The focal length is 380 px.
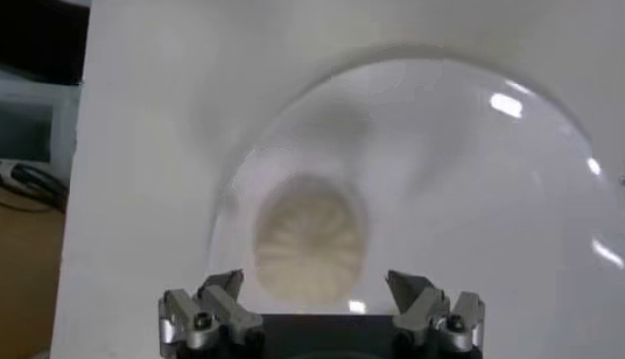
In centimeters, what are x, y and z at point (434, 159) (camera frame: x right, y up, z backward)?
(9.5, 1.6, -30.2)

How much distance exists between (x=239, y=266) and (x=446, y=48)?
238mm

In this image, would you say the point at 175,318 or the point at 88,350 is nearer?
the point at 175,318

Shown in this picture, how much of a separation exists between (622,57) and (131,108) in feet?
1.312

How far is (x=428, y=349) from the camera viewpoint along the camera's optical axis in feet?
0.492

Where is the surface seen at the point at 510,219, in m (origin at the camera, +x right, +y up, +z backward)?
(0.156, -0.032, -0.306)

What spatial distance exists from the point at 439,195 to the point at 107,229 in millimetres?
260

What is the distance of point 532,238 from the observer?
30.7 centimetres

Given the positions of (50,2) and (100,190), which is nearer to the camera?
(100,190)

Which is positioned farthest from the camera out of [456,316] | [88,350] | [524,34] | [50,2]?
[50,2]

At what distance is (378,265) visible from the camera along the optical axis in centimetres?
29.9

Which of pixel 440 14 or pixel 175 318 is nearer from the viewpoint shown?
pixel 175 318

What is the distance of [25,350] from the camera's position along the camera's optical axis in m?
0.964

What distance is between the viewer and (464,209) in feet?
0.998

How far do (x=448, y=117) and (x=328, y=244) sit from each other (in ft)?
0.438

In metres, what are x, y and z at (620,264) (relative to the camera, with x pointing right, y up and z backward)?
(0.244, -0.067, -0.308)

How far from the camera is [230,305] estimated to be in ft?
0.529

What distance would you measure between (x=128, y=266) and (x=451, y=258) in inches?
9.94

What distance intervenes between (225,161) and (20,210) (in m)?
0.981

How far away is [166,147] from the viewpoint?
29.7cm

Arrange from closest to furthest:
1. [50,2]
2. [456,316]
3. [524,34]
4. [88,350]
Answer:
[456,316], [88,350], [524,34], [50,2]

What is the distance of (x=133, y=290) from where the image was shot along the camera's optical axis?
0.288 metres

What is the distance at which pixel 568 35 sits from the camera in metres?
0.321
